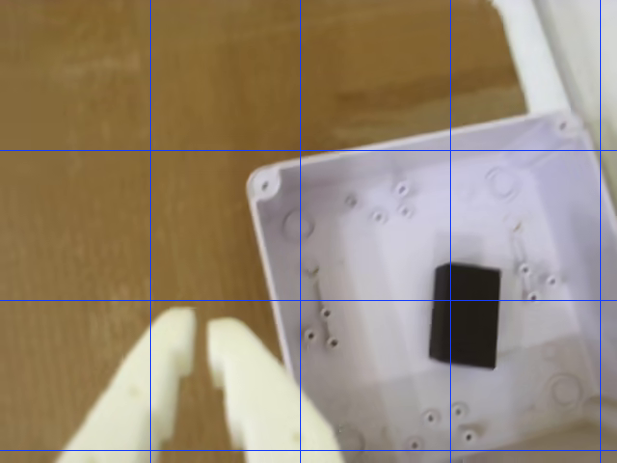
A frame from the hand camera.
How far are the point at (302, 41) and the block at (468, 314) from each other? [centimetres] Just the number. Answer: 12.4
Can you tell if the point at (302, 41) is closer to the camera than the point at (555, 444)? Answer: No.
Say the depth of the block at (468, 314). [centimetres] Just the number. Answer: 27.9
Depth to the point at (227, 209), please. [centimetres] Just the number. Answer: 30.6
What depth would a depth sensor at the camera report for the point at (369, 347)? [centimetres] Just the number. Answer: 29.1
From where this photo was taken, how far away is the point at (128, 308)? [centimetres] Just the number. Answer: 29.6
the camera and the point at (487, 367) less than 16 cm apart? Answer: No.
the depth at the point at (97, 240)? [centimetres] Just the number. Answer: 30.2
